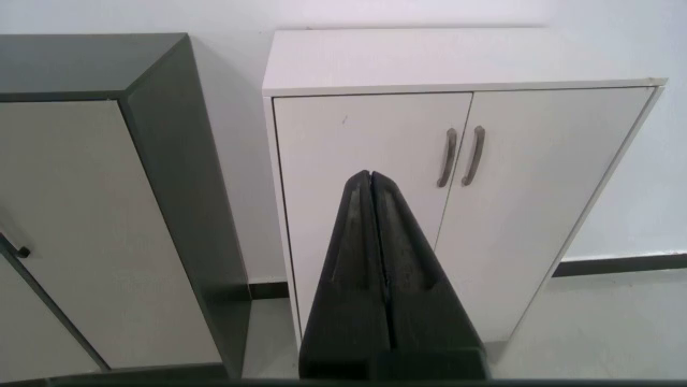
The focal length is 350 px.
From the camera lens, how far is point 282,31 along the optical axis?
0.61m

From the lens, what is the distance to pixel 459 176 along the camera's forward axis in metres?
0.50

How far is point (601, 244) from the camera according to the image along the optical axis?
1.08 metres

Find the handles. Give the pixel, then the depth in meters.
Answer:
[474,157], 0.470 meters

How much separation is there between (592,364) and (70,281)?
1.19 metres

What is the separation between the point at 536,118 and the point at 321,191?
0.29m

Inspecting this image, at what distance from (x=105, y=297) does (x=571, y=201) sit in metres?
0.77

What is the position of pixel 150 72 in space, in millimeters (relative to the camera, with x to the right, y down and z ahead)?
(-243, -162, 460)

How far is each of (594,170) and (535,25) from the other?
0.31 meters

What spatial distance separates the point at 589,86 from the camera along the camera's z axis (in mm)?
428

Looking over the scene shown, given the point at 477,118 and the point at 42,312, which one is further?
the point at 42,312

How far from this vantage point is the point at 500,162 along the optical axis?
489 mm

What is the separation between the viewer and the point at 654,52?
70.9 centimetres

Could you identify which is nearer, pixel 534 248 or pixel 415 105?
pixel 415 105

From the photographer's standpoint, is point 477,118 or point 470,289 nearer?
point 477,118

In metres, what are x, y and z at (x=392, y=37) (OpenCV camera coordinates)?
(0.086, -0.260, 0.576)

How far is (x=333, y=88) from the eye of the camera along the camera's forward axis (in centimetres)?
39.9

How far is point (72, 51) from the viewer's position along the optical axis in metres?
0.52
